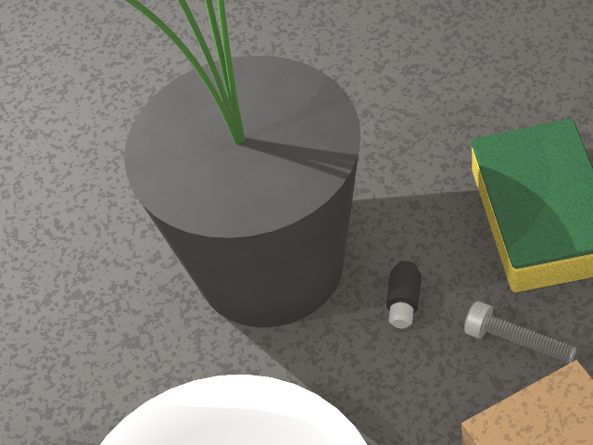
In this image, the depth of the point at (452, 171) is roughly 924 millimetres.
Looking through the camera, the sponge at (545, 206) is about 852 millimetres away.
Relative to the camera, the plug at (403, 294) sits at a depth of 838 millimetres.
